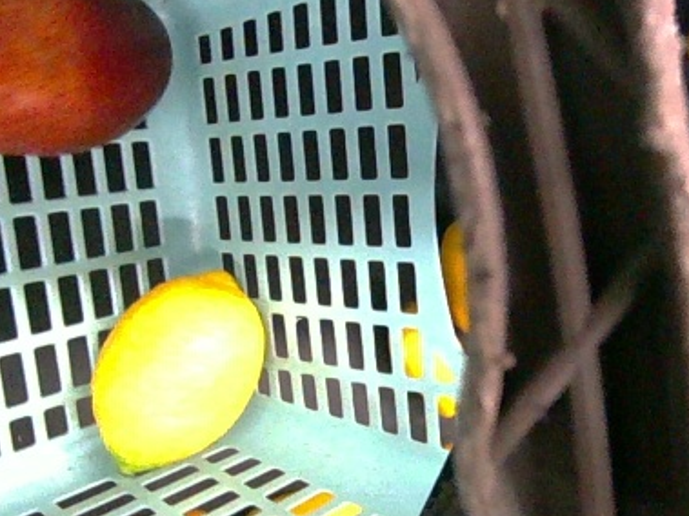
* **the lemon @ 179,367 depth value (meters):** 0.29
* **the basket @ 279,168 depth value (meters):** 0.30
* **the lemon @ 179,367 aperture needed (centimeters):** 7
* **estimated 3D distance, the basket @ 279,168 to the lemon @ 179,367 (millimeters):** 91
